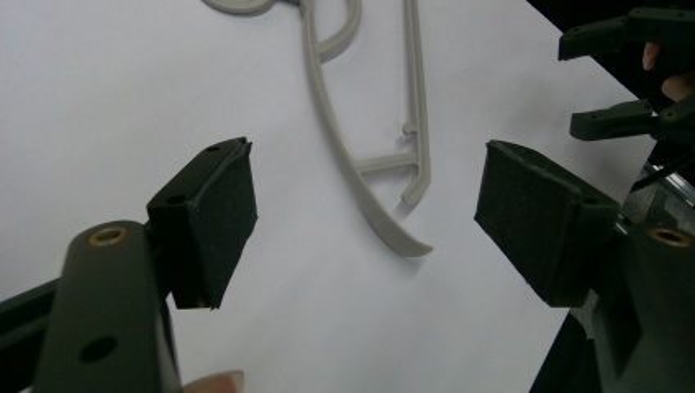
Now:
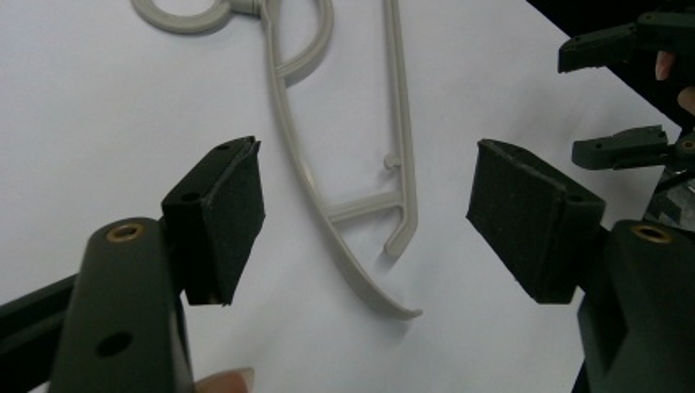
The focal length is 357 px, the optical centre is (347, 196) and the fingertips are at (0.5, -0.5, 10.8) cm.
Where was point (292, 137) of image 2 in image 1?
[327, 103]
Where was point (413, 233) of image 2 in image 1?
[427, 185]
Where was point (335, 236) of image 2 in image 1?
[362, 183]
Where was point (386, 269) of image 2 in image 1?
[404, 215]
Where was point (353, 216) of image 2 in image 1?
[377, 169]
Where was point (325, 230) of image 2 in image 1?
[353, 179]
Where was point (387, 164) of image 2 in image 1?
[405, 130]
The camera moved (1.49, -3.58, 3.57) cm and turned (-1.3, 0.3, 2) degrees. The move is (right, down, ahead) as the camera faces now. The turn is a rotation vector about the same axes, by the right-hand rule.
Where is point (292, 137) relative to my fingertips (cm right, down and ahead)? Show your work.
In image 1: (327, 103)
Lens distortion: small
With the camera's turn undone = (327, 103) rotated by (1.3, -0.3, -2) degrees = (322, 95)
Disparity in y = 95 − 137 = -42 px
Pixels from centre = 95 − 196 = -101 px
Depth = (focal length × move down − pixels from centre × move ahead) ÷ disparity = (357 × (-3.58) − (-101) × 3.57) ÷ (-42) = (-1278.06 − (-360.57)) ÷ (-42) = -917.49 ÷ (-42) = 21.8 cm
Right of the camera = (x − centre x) × depth ÷ focal length = (292 − 347) × 21.8 ÷ 357 = -3.4 cm
Down from the camera = (y − centre y) × depth ÷ focal length = (137 − 196) × 21.8 ÷ 357 = -3.6 cm
Offset = (right, down, depth) − fingertips = (-3.4, -3.6, 21.8) − (0.5, -0.5, 10.8) = (-3.9, -3.1, 11.0) cm
Between the fingers? no
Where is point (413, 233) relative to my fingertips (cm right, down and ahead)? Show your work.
In image 1: (427, 185)
Lens distortion: small
With the camera's turn undone = (427, 185) rotated by (1.3, -0.3, -2) degrees = (425, 174)
Disparity in y = 174 − 233 = -59 px
Pixels from centre = 174 − 196 = -22 px
Depth = (focal length × move down − pixels from centre × move ahead) ÷ disparity = (357 × (-3.58) − (-22) × 3.57) ÷ (-59) = (-1278.06 − (-78.54)) ÷ (-59) = -1199.52 ÷ (-59) = 20.3 cm
Right of the camera = (x − centre x) × depth ÷ focal length = (413 − 347) × 20.3 ÷ 357 = 3.8 cm
Down from the camera = (y − centre y) × depth ÷ focal length = (233 − 196) × 20.3 ÷ 357 = 2.1 cm
Offset = (right, down, depth) − fingertips = (3.8, 2.1, 20.3) − (0.5, -0.5, 10.8) = (3.3, 2.6, 9.5) cm
Between the fingers? no
